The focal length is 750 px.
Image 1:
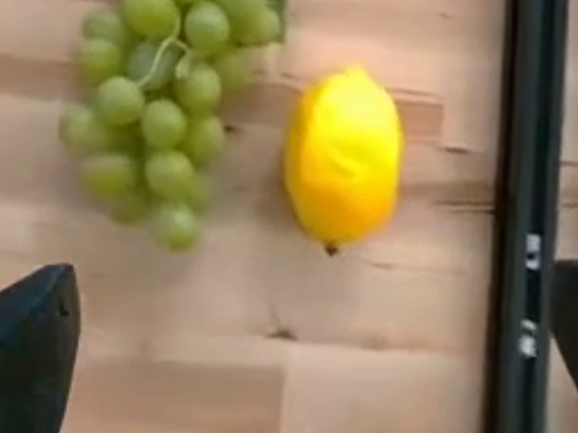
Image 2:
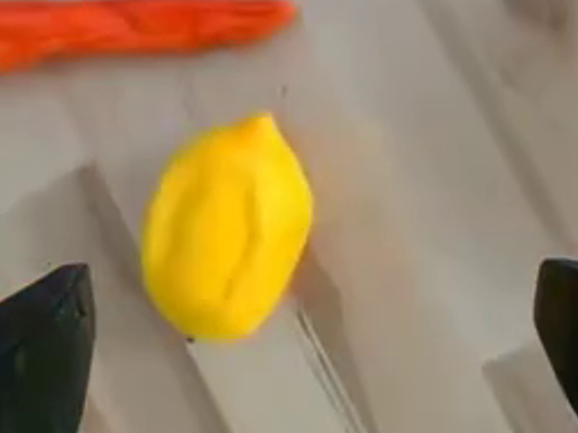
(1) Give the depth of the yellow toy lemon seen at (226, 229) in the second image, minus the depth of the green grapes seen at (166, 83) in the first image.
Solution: -6.2 cm.
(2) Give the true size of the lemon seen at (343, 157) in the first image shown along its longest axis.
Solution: 6.9 cm.
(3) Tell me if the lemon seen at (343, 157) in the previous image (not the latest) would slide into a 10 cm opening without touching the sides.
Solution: Yes.
